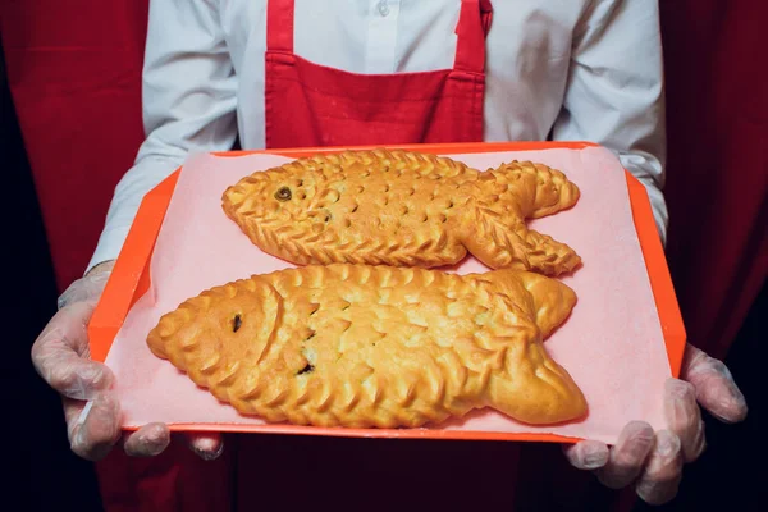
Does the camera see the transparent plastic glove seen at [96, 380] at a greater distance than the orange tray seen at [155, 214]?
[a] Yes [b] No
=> [b]
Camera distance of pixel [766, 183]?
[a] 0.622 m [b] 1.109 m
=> [b]
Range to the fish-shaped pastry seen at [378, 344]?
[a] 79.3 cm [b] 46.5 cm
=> [a]
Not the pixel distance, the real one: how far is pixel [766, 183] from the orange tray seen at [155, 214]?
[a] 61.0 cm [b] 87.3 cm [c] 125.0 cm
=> [a]
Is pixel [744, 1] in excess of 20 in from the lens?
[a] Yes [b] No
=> [a]
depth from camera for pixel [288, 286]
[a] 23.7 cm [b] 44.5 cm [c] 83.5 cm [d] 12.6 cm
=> [c]
